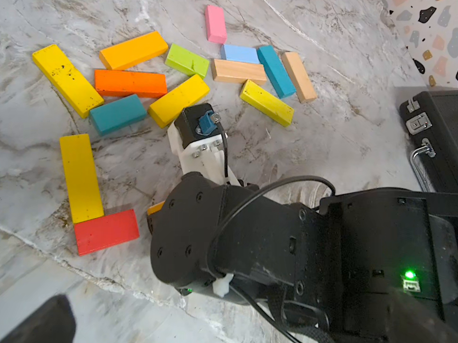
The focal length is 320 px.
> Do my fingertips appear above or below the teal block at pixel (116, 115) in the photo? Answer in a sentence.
In the photo, the fingertips are below the teal block at pixel (116, 115).
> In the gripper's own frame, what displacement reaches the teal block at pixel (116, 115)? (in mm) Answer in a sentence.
It's 134 millimetres to the left, 69 millimetres down and 284 millimetres forward.
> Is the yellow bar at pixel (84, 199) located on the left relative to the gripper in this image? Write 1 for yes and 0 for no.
1
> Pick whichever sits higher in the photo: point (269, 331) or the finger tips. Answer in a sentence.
In the photo, the finger tips appear higher than point (269, 331).
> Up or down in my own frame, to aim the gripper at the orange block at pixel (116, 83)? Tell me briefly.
Move the gripper down.
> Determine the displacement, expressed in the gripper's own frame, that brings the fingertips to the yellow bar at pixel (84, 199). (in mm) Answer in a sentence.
You'd move 149 millimetres to the left, 121 millimetres down and 201 millimetres forward.
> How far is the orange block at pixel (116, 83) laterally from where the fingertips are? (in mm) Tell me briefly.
140 millimetres to the left, more or less.
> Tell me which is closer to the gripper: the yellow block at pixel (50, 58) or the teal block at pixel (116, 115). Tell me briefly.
That's the teal block.
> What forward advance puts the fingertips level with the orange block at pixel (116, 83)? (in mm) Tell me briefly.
315 millimetres from the fingertips.
